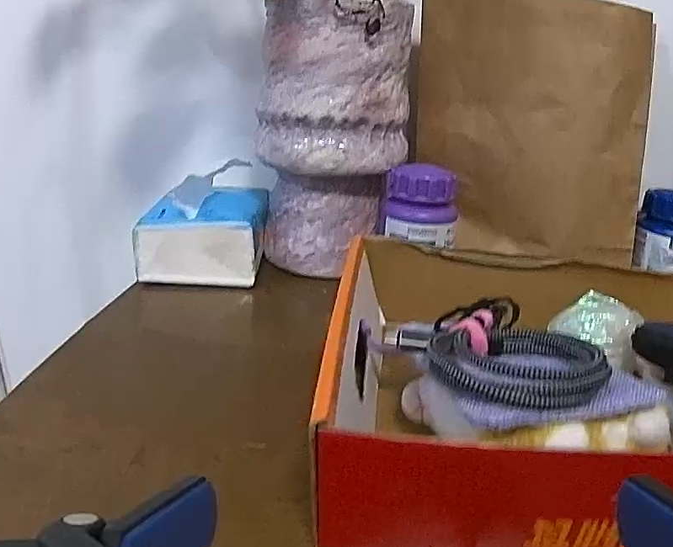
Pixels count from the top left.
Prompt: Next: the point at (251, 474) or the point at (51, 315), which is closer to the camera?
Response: the point at (251, 474)

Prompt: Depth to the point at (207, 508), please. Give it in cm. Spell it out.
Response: thirteen centimetres

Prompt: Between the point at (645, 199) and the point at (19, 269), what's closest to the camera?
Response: the point at (645, 199)

